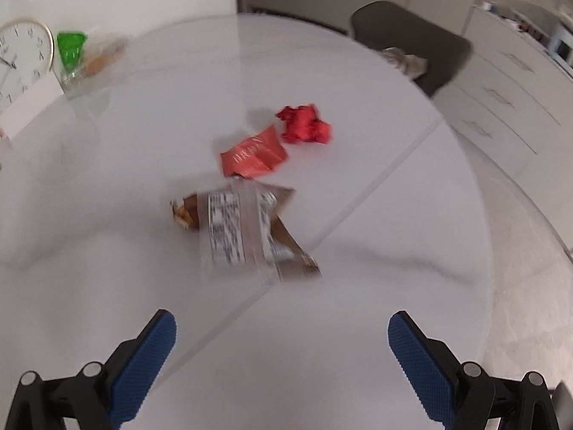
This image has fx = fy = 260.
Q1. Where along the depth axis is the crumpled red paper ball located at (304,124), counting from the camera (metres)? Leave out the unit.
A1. 0.269

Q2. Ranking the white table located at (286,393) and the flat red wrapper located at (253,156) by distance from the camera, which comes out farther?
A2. flat red wrapper

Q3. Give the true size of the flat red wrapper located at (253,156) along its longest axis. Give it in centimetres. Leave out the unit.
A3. 7.2

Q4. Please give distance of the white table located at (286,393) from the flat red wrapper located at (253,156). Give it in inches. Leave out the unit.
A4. 9.1

